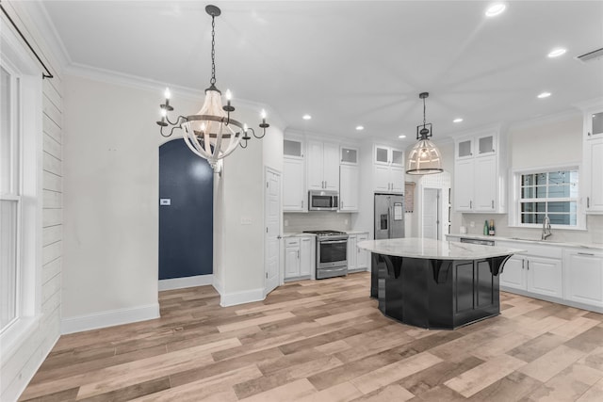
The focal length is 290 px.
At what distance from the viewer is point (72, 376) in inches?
89.9

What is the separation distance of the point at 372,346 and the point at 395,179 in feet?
14.2

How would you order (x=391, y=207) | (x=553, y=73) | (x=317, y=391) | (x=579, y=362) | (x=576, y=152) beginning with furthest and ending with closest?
1. (x=391, y=207)
2. (x=576, y=152)
3. (x=553, y=73)
4. (x=579, y=362)
5. (x=317, y=391)

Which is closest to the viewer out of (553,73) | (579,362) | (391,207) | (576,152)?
(579,362)

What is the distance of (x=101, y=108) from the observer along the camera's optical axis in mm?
3213

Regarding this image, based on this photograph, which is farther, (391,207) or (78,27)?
(391,207)

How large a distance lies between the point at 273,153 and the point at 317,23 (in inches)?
97.7

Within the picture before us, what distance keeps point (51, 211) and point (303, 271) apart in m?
3.77

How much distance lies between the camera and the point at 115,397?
2025 millimetres

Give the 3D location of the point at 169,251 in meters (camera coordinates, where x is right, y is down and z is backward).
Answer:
(-2.18, 0.84, -4.72)

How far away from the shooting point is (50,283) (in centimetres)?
266

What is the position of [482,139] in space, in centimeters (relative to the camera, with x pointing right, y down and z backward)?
(336, -113, -531)

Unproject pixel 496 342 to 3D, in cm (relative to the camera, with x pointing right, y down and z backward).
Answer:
(196, 142, -288)

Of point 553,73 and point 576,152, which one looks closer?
point 553,73

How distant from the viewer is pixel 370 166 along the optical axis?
6.07 m

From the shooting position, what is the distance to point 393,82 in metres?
3.45

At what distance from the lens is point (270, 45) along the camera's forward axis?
8.74 ft

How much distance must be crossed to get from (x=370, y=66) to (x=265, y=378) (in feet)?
10.3

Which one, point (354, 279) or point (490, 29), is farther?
point (354, 279)

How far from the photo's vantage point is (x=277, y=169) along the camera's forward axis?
4.79m

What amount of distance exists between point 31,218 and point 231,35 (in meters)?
2.22

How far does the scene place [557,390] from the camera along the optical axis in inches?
83.7

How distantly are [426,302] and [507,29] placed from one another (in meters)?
2.71
